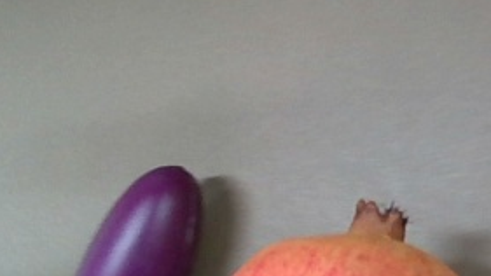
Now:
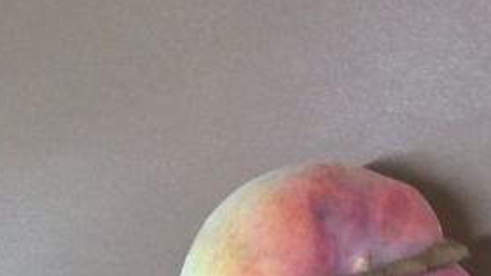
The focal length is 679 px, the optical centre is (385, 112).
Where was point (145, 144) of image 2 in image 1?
out of view
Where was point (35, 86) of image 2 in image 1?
out of view
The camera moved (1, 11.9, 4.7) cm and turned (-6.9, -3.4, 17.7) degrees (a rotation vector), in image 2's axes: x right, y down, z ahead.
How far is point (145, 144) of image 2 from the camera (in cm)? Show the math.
In image 1: out of view, so can't triangulate
Depth ~ 24.4 cm
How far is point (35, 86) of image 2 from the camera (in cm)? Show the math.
In image 1: out of view, so can't triangulate
Depth ~ 26.6 cm
